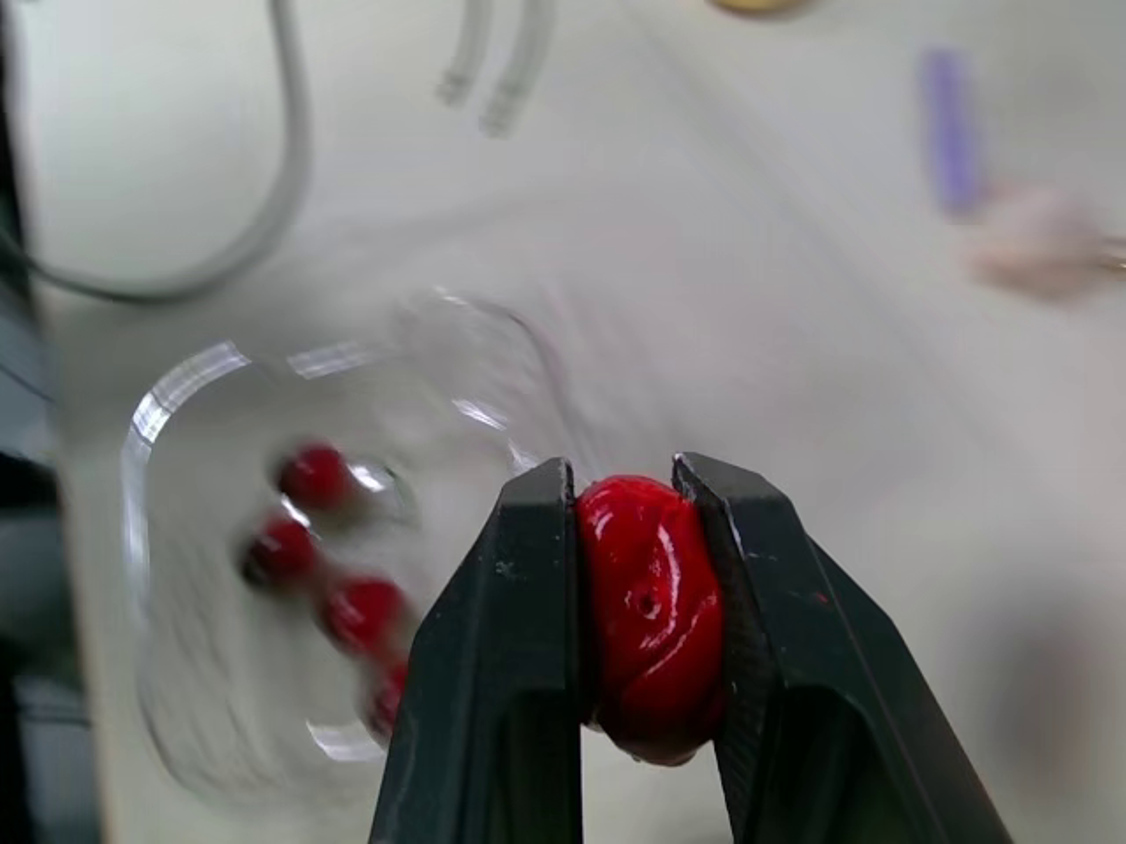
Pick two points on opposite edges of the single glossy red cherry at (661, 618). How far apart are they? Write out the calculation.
Physical span ≈ 1.3 cm
Opposite edges: (591, 623), (723, 615)
Span in the image = sqrt((723 - 591)^2 + (623 - 615)^2) = 132 px
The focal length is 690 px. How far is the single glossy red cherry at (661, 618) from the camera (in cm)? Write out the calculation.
Distance from the camera = focal length * physical span / span in the image = 690 * 1.3 / 132 = 6.8 cm
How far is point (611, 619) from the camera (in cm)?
6.9
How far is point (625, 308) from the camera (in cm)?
34.6
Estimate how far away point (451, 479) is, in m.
0.303
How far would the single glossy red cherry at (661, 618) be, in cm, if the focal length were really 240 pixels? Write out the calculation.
Distance from the camera = focal length * physical span / span in the image = 240 * 1.3 / 132 = 2.4 cm
